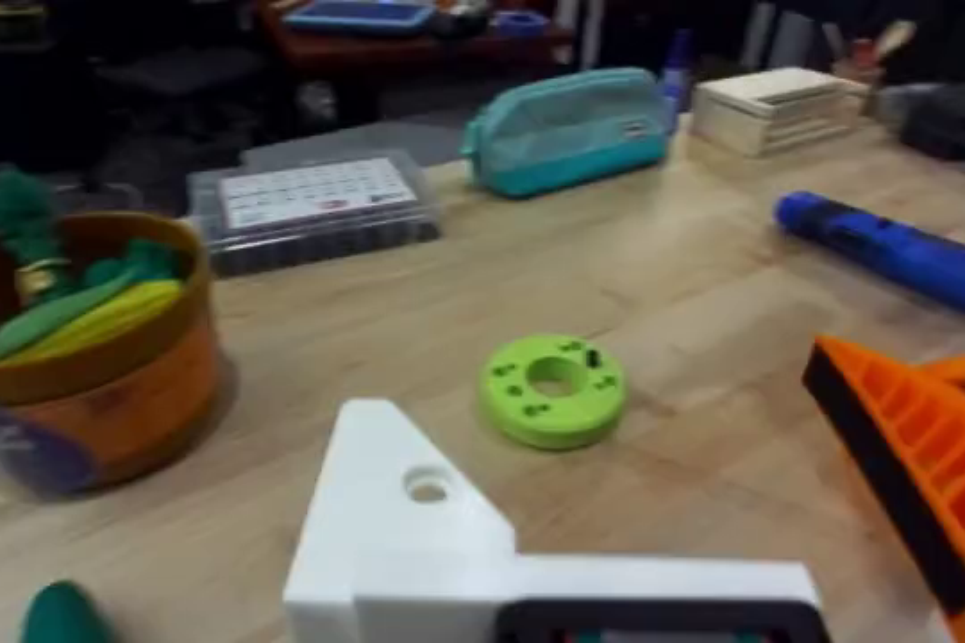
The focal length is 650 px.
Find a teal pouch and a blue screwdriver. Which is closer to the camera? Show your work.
Teal pouch: at (567, 131), depth ~ 64.9 cm
Blue screwdriver: at (910, 250), depth ~ 52.2 cm
Compare the depths: 52.2 < 64.9
Closer to the camera: blue screwdriver
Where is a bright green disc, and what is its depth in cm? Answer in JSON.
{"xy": [553, 388], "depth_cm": 42.2}
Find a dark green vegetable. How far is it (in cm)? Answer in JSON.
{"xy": [59, 613], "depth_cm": 26.4}
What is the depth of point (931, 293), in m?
0.519
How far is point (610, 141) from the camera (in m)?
0.676
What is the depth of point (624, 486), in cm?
36.3
